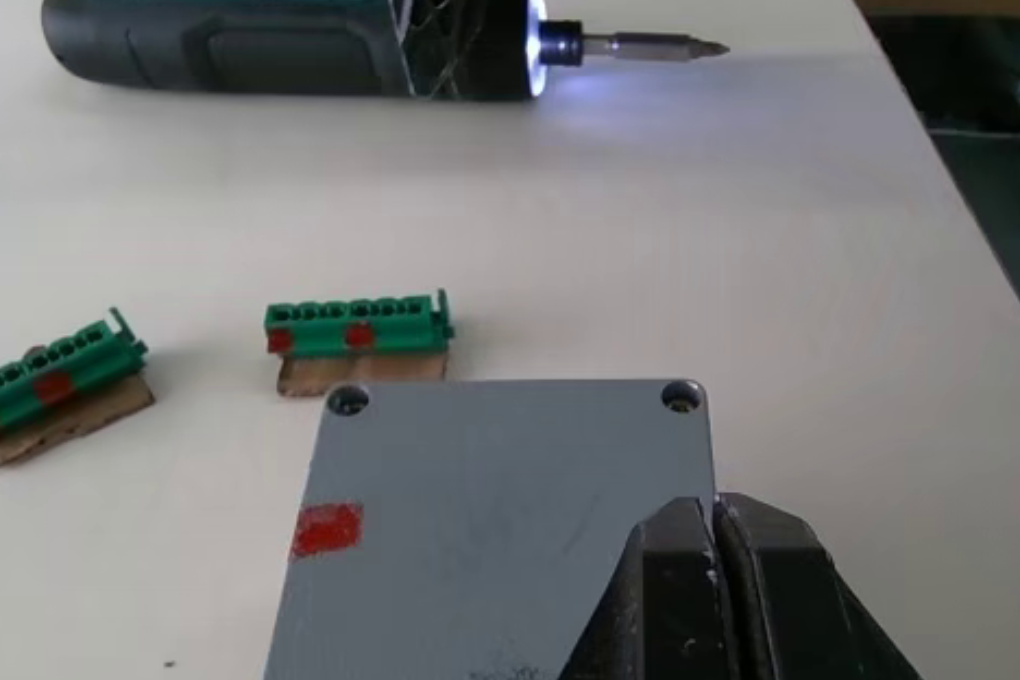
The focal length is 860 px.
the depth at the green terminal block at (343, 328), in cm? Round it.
23 cm
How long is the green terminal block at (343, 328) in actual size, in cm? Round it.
5 cm
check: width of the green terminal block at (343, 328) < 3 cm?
yes
